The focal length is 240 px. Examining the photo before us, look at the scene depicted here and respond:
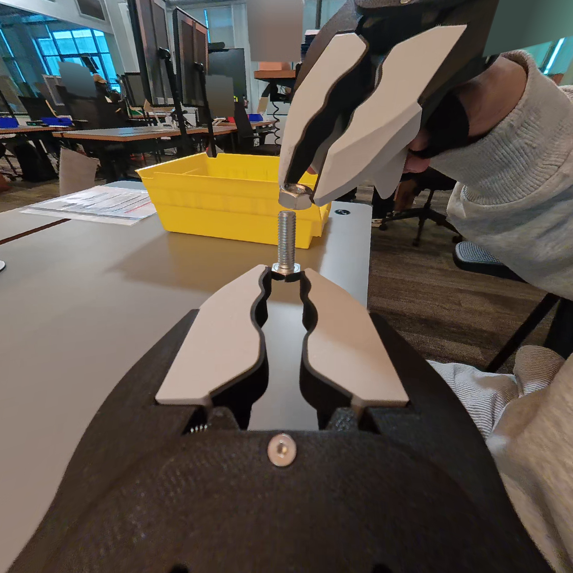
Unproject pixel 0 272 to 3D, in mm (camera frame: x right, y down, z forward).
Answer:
(-390, -19, 328)

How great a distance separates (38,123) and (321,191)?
548.5 cm

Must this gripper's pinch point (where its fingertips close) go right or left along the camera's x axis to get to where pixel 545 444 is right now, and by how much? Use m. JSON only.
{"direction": "right", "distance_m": 0.154}

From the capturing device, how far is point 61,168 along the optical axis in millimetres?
2020

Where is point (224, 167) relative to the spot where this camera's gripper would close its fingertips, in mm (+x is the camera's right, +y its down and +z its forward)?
(-136, -255, 389)

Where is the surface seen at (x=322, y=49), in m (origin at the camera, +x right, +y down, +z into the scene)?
(0.020, -0.133, 0.134)

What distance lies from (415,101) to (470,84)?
0.242 ft

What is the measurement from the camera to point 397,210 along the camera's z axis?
2.284m

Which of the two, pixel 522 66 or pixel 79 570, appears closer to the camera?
pixel 79 570

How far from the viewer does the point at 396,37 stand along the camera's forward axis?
127 mm

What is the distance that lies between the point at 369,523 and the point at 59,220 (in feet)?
2.186

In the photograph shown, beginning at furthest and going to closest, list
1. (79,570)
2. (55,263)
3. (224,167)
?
(224,167) > (55,263) > (79,570)

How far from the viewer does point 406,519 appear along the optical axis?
0.041 metres

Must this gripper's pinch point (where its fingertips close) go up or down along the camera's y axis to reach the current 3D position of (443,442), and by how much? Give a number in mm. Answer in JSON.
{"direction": "down", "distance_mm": 45}

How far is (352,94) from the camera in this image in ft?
0.427

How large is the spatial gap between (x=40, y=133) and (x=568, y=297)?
5.221 metres

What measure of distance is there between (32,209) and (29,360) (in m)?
0.514

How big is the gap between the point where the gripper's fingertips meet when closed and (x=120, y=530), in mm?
119

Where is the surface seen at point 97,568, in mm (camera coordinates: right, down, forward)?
(-29, 43, 37)

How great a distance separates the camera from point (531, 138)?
158mm

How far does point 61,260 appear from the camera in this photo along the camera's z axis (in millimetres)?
356

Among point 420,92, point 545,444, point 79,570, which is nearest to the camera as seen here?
point 79,570

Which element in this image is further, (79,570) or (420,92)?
(420,92)

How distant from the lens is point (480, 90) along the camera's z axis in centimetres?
13.9

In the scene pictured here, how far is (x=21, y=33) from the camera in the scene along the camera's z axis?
4.983m

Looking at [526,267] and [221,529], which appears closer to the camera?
[221,529]

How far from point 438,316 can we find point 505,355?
1.712ft
